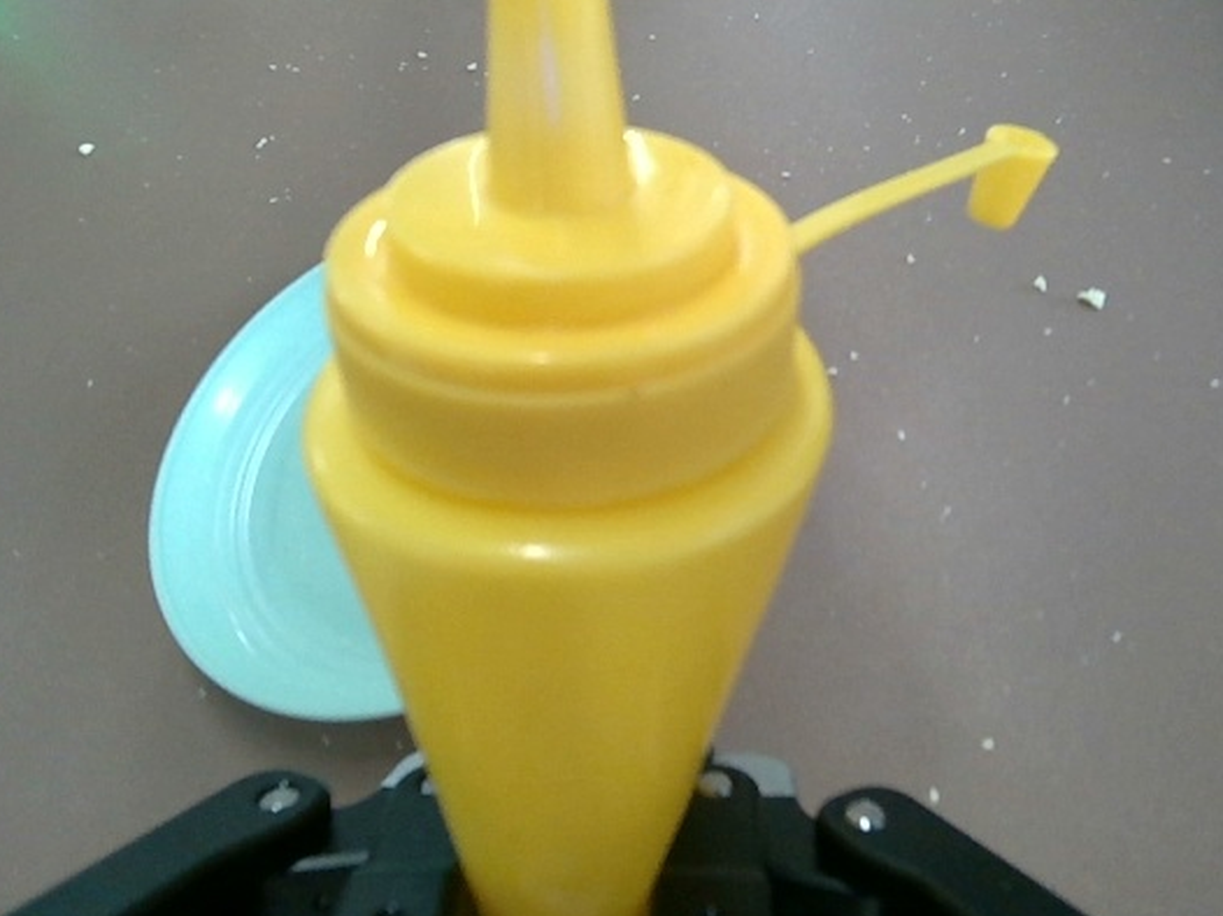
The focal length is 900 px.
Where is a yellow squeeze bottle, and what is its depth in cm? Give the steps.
Location: (568, 433)
Edges: (329, 309), (810, 491)
Size in pixels = sqrt((810 - 329)**2 + (491 - 309)**2) = 514 px
Real size ~ 3.7 cm
Distance = focal length * real size / size in pixels = 900 * 3.7 / 514 = 6.5 cm
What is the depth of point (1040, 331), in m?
0.302
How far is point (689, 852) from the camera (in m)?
0.100
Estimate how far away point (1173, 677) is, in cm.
23.8
